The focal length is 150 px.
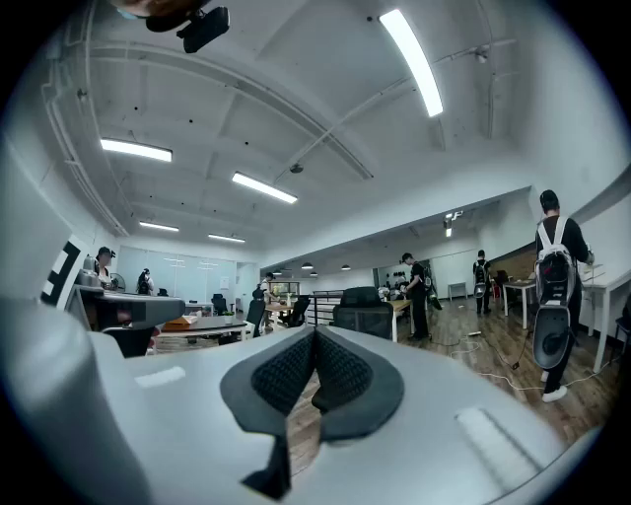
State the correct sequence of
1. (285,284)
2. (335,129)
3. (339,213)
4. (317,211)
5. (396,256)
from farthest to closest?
(285,284) → (396,256) → (317,211) → (339,213) → (335,129)

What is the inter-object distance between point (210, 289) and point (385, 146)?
649.3 centimetres

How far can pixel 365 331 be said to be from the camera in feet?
3.648

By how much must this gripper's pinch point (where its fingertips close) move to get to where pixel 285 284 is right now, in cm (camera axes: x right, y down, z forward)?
(-117.0, 117.9, 553.7)

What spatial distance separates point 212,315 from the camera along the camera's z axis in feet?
12.795

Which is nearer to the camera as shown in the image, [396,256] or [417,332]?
[417,332]

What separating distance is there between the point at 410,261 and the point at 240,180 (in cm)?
343.5

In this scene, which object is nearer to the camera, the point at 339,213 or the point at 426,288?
the point at 426,288

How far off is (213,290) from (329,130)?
5772 mm

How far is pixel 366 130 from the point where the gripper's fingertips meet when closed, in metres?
2.906

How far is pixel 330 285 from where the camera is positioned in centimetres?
556.4

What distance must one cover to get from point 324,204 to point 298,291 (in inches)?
135.27

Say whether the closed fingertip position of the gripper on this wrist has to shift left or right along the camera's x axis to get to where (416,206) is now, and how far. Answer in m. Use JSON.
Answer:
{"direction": "right", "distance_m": 1.755}

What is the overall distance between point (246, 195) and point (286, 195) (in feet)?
6.101

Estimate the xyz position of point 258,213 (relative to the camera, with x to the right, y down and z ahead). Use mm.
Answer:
(-1875, -1293, 4647)

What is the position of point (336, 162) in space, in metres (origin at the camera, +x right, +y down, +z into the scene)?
(0.425, -1.847, 2.754)

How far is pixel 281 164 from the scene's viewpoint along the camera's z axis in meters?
2.774

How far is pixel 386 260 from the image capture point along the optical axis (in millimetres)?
4964

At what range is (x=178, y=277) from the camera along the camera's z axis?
156.75 inches

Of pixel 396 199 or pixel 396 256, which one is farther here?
pixel 396 256

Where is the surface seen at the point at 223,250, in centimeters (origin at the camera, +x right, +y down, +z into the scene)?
(-359.6, -10.8, 526.5)

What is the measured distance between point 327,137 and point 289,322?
12.517 feet

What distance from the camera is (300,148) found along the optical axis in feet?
7.918

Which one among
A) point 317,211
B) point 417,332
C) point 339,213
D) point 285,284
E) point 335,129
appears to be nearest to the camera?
point 335,129

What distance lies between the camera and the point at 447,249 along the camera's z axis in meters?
4.351

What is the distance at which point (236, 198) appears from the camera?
12.462ft

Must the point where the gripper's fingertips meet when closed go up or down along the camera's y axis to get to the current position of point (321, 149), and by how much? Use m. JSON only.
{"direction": "up", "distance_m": 1.973}
